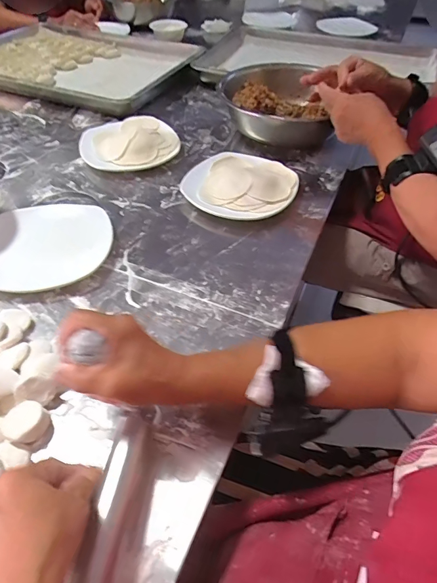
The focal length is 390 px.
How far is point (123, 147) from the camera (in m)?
0.716
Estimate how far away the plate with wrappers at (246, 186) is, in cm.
65.3
